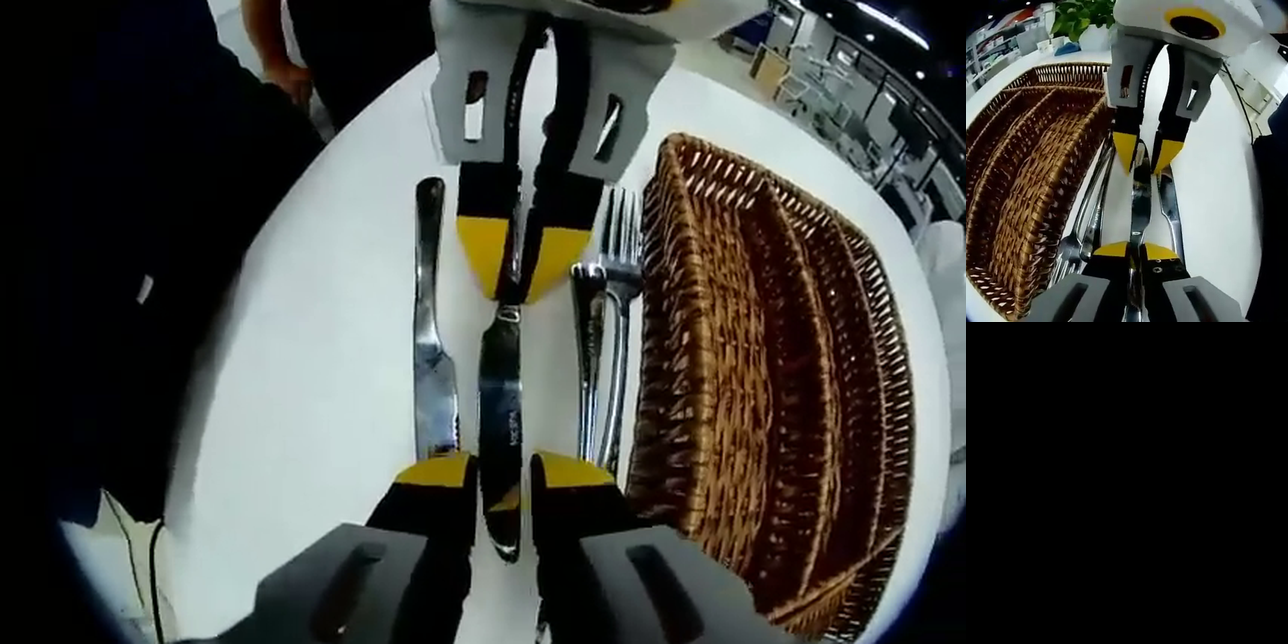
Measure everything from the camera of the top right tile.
**Question:** What's the distance to the point at (x=1132, y=231) from the camera position? I need it in m.
**Answer:** 0.119

**Question:** What's nearer the camera in this picture, the point at (x=1163, y=284) or the point at (x=1049, y=232)?
**Answer:** point at (x=1163, y=284)

**Question:** Estimate depth: the wicker basket seen at (x=1048, y=201). I need it in m.
**Answer:** 0.084

**Question:** Say which is more distant from the camera: the point at (x=1094, y=172) or the point at (x=1139, y=87).
**Answer:** point at (x=1094, y=172)

**Question:** What's the range from the camera to the point at (x=1232, y=253)? I need it in m.
**Answer:** 0.104

**Question:** What's the z-distance of the point at (x=1192, y=243) from the camera? I need it in m.
**Answer:** 0.114

